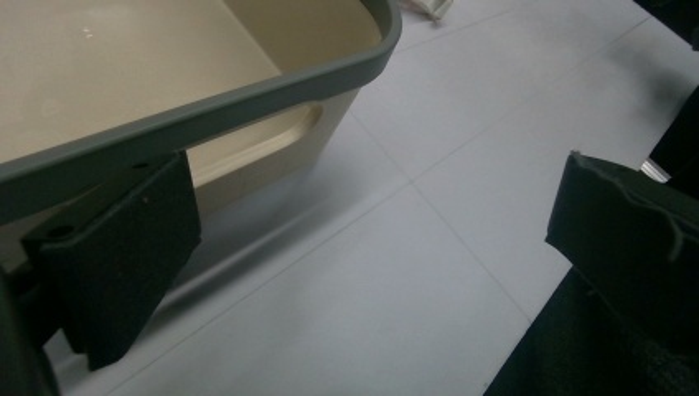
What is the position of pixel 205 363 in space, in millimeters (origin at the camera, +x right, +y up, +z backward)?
(-59, -67, -145)

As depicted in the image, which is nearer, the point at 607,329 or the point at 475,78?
the point at 607,329

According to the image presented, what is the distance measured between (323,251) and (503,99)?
0.702 ft

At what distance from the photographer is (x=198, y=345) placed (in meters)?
0.15

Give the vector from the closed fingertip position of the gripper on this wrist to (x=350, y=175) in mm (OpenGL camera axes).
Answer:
(-4, 9, -105)

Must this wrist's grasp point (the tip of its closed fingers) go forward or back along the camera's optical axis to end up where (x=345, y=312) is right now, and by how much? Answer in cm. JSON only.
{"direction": "forward", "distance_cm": 6.5}

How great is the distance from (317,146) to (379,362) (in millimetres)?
110

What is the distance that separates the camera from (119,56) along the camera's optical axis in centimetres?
19.7

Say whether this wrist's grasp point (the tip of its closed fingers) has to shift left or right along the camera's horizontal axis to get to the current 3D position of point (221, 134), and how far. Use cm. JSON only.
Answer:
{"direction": "left", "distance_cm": 4.3}

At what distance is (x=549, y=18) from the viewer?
40.5 cm

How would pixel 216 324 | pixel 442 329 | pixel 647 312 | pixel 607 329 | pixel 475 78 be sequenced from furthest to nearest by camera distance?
pixel 475 78
pixel 607 329
pixel 442 329
pixel 216 324
pixel 647 312

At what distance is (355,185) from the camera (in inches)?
8.28

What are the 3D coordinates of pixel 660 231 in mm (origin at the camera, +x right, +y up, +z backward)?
(54, -6, -62)

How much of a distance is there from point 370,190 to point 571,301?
0.14 metres

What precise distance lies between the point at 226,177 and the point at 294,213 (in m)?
0.05

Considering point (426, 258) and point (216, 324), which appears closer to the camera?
point (216, 324)

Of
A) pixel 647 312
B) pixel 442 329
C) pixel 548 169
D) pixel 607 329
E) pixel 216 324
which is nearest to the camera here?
pixel 647 312

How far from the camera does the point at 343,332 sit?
0.552 ft

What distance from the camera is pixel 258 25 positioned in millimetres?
227

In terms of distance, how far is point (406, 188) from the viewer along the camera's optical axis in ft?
0.73

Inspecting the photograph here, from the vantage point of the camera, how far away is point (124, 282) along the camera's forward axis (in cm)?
6.4

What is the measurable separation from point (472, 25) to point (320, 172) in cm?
24.3

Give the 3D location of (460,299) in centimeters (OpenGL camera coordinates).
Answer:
(6.1, -5.6, -19.6)

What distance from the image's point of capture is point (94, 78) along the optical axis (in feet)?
0.61

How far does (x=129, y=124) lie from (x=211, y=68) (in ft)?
0.47

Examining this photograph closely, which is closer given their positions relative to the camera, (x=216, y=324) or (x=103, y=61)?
(x=216, y=324)

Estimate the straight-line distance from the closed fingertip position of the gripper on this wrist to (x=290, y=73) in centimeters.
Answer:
4.2
